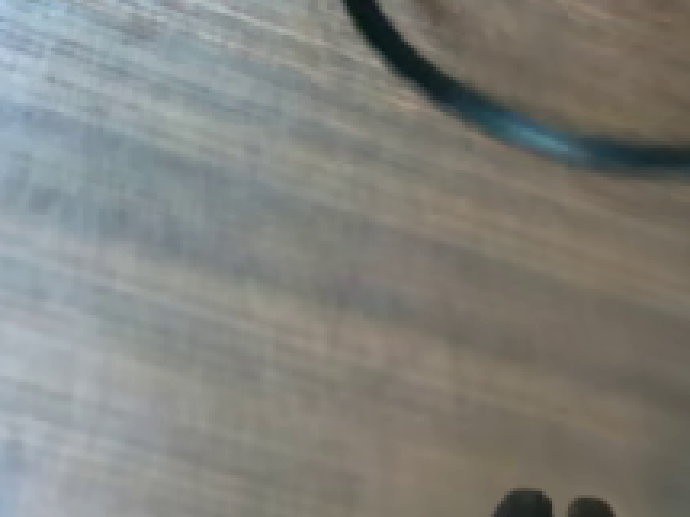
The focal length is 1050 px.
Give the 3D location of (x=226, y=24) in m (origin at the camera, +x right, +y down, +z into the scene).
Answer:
(-0.015, -0.031, 0.140)

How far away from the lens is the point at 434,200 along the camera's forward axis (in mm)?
143

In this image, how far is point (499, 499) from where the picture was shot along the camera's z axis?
6.03 inches

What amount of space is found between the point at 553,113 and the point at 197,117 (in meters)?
0.047

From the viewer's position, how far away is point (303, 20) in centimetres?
13.9

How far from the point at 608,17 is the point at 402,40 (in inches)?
1.08

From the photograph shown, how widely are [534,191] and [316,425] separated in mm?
45

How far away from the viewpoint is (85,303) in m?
0.152

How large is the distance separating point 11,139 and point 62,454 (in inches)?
1.75

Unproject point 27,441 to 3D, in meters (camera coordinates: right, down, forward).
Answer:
(-0.042, 0.025, 0.158)

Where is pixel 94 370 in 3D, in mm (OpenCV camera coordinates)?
(-33, 15, 155)

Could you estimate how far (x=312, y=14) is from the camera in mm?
138

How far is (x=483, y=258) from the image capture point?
0.144 meters

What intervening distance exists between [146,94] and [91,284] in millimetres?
27

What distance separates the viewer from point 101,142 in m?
0.146

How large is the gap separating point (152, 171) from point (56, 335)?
0.027 m

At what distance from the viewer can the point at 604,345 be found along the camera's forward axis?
14.6 cm

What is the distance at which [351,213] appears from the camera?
14.5cm
